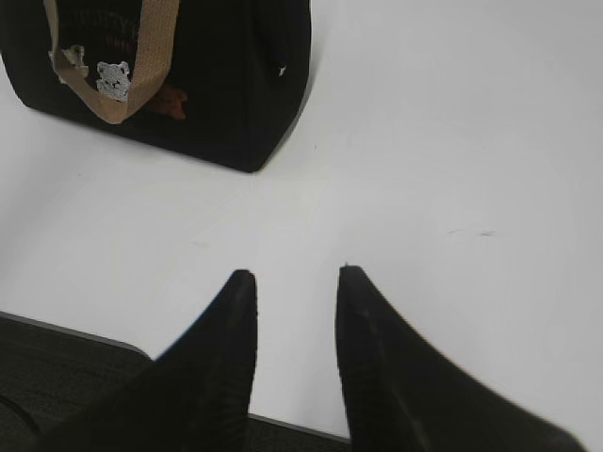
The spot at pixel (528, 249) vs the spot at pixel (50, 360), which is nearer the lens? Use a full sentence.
Between the spot at pixel (528, 249) and the spot at pixel (50, 360), the one more in the foreground is the spot at pixel (50, 360).
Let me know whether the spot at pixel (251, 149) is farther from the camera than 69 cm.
No
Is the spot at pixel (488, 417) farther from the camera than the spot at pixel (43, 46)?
No
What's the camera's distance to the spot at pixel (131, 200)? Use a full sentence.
Looking through the camera, the spot at pixel (131, 200) is about 40.5 cm away.
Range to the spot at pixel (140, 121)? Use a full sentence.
Relative to the camera, the spot at pixel (140, 121) sits at a depth of 41.2 cm.
